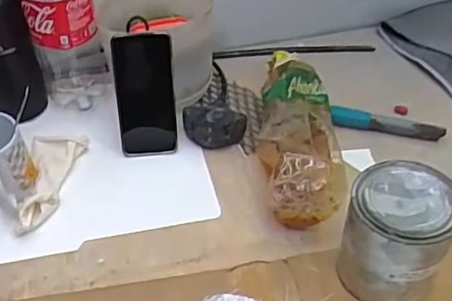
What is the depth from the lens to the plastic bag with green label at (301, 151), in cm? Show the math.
Edges: (273, 53), (315, 225)
Actual size across the view ~ 24.4 cm
Size in the image = sqrt((315 - 273)**2 + (225 - 53)**2) = 177 px
Focal length ~ 530 px
Distance from the camera = focal length * actual size / size in the image = 530 * 24.4 / 177 = 73.1 cm
